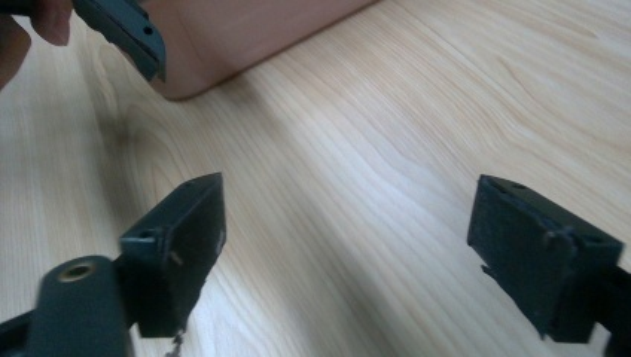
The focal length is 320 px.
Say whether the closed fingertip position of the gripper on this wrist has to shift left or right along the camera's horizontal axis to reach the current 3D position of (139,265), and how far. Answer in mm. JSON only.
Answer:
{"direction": "left", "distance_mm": 44}

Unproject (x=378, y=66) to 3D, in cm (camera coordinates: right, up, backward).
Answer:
(4.4, 7.8, -22.5)

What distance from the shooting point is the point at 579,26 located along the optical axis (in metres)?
0.22

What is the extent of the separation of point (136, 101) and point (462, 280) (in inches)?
9.69

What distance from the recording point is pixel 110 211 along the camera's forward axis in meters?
0.19

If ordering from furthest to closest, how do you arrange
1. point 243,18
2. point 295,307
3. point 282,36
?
point 282,36 > point 243,18 > point 295,307

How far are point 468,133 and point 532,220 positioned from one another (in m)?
0.12

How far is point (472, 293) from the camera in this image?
0.14m

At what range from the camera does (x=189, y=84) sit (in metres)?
0.22

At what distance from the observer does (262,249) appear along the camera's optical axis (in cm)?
16.7

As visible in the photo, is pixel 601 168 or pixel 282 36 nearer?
pixel 601 168

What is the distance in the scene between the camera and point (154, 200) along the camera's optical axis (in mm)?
194

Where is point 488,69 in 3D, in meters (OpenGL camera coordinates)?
(0.113, 0.071, -0.208)

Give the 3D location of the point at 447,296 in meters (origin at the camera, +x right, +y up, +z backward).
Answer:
(0.058, -0.053, -0.142)

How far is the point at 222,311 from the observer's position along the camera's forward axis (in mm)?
153

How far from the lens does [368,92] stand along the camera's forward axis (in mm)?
213

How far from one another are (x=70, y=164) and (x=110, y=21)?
145 millimetres

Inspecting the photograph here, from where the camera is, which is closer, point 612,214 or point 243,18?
point 612,214

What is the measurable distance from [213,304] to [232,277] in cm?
1.5

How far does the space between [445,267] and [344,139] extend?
3.56 inches

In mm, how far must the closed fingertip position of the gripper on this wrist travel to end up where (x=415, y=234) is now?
66

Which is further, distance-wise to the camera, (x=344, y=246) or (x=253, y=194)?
(x=253, y=194)

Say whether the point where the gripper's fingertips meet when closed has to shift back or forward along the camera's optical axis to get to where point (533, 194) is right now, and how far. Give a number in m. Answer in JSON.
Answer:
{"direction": "back", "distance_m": 0.032}

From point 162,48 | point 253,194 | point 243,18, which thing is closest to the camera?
point 162,48

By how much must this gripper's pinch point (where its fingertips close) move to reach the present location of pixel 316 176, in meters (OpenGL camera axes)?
(-0.008, 0.008, -0.073)

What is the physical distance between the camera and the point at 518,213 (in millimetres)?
75

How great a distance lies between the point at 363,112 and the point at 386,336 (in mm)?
128
